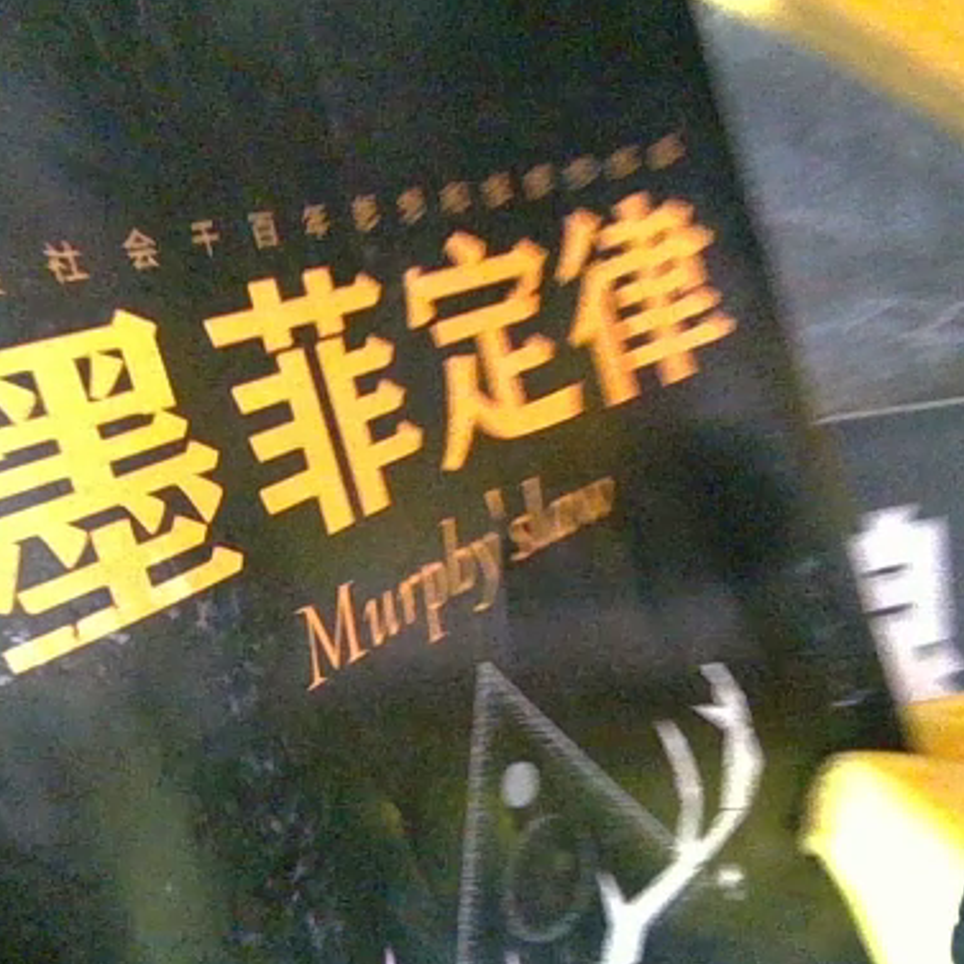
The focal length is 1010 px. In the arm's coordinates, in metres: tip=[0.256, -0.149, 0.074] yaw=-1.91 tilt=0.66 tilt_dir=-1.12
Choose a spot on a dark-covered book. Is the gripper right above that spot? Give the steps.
Dark-covered book: pixel (221, 415)
Where the gripper would land: (338, 833)
Gap right in the picture ≈ -0.014 m
Gap up in the picture ≈ 0.050 m
Picture right, in the arm's axes = (cos(yaw), sin(yaw)) = (cos(-1.91), sin(-1.91)) = (-0.333, -0.943)
Picture up, in the arm's axes = (-sin(yaw), cos(yaw)) = (0.943, -0.333)
Move = gap right × picture right + gap up × picture up = -0.014 × (-0.333, -0.943) + 0.050 × (0.943, -0.333) = (0.052, -0.003) m
Target = tip + move = (0.256, -0.149) + (0.052, -0.003) = (0.308, -0.152) m
Distance to move = √(0.052² + (-0.003)²) = 0.052 m
Lined up (within 0.02 m)? 0.052 ≥ 0.02, so no
